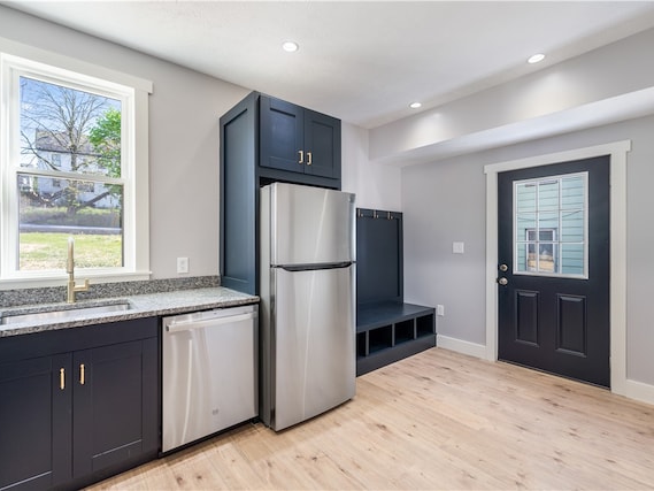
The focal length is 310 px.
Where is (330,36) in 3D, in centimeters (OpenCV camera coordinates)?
(2, -145, 217)

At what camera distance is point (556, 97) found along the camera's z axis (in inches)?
97.2

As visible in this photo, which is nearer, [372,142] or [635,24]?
[635,24]

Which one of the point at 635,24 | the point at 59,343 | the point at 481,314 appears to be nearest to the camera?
the point at 59,343

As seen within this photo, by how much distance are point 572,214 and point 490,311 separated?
1.26 metres

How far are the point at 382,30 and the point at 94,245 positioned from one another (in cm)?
252

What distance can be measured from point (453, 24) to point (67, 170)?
9.14 feet

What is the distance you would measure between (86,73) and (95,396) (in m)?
2.09

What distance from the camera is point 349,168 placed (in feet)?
12.6

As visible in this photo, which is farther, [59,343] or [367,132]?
[367,132]

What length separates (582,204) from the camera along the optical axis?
2.93 m

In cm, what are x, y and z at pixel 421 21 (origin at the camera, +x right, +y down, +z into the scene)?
(61, -145, 202)

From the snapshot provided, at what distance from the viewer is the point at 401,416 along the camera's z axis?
238 centimetres

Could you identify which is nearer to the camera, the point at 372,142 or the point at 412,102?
the point at 412,102

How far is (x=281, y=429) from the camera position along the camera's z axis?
2.16 m

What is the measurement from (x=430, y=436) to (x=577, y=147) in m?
2.85

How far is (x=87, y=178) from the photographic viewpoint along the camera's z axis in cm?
219

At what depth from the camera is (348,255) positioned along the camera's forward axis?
2561 mm

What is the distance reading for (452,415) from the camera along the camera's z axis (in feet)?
7.85

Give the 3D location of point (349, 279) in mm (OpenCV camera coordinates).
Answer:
(187, 282, 2559)

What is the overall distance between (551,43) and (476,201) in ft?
5.54

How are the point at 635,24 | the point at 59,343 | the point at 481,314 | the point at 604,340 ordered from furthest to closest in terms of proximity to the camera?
the point at 481,314 > the point at 604,340 > the point at 635,24 > the point at 59,343

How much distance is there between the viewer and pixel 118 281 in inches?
87.7
